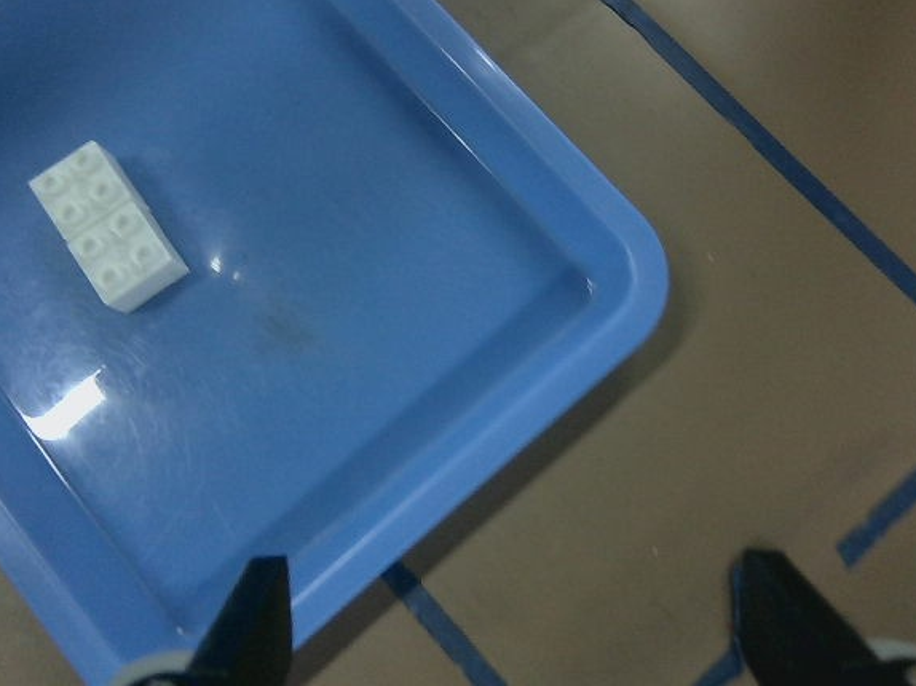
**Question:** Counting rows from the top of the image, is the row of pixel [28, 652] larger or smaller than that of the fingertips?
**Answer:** larger

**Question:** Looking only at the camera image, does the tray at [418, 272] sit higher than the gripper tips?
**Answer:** yes

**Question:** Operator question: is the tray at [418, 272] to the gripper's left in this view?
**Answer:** yes

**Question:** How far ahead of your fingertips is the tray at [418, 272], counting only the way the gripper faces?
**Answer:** 0.16 m

